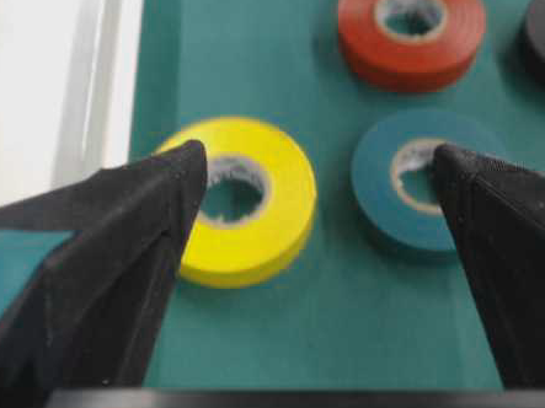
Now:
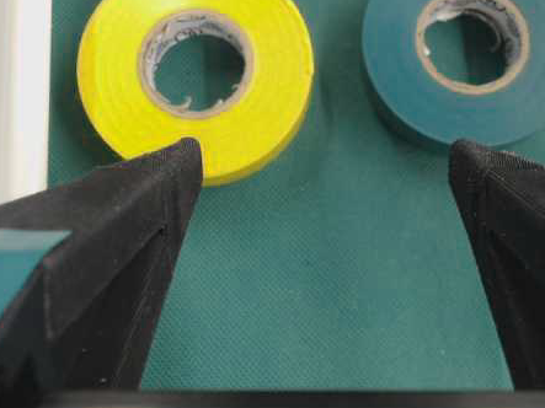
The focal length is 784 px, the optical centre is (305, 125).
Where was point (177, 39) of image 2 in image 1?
[213, 182]
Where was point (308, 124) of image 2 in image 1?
[311, 241]
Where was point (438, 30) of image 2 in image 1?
[409, 175]
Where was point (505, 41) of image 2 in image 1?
hidden
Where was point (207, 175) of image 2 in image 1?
[235, 267]
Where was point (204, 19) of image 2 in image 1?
[234, 161]
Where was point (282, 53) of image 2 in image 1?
[292, 182]
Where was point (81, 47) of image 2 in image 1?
hidden
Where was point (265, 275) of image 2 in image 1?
[277, 354]
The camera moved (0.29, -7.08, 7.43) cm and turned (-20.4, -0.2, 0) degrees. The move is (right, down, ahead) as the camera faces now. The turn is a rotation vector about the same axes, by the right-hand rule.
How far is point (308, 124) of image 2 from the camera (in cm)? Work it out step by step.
Same point in image 1: (311, 241)
Lens distortion: small
Corrected for the turn = (311, 241) rotated by (20.4, 0.2, 0) degrees = (314, -41)
Parallax in y = -41 - 124 = -165 px
Pixels from centre = -41 - 125 = -166 px
Depth = (focal length * move down - pixels from centre * move ahead) / parallax = (784 * (-7.08) - (-166) * 7.43) / (-165) = (-5550.72 - (-1233.38)) / (-165) = -4317.34 / (-165) = 26.2 cm
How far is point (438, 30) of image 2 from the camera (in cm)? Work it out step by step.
Same point in image 1: (409, 175)
Lens distortion: small
Corrected for the turn = (409, 175) rotated by (20.4, 0.2, 0) degrees = (416, -111)
Parallax in y = -111 - 30 = -141 px
Pixels from centre = -111 - 125 = -236 px
Depth = (focal length * move down - pixels from centre * move ahead) / parallax = (784 * (-7.08) - (-236) * 7.43) / (-141) = (-5550.72 - (-1753.48)) / (-141) = -3797.24 / (-141) = 26.9 cm
